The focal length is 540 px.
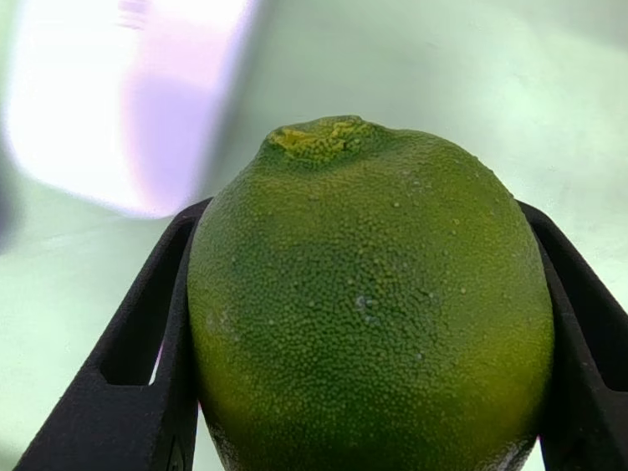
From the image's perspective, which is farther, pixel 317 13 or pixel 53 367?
pixel 53 367

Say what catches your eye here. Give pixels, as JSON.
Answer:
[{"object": "lime", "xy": [368, 324]}]

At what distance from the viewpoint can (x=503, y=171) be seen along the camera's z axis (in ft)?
0.617

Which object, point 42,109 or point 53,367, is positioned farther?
point 53,367

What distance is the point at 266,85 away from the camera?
18.9 cm

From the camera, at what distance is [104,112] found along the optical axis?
6.48 inches

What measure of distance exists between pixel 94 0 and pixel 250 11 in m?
0.051

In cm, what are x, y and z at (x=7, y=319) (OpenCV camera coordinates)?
(-12.4, 3.4, 21.6)

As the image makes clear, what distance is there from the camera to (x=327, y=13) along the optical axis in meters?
0.182

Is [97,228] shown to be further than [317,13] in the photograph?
Yes

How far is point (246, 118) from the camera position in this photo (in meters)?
0.192

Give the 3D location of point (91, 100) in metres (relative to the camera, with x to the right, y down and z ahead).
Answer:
(-0.067, -0.041, 0.164)

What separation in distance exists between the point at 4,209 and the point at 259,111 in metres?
0.100

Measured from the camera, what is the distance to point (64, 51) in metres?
0.161

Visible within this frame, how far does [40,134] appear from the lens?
0.558 ft

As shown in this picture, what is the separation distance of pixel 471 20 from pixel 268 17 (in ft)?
0.221

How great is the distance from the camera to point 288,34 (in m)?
0.185
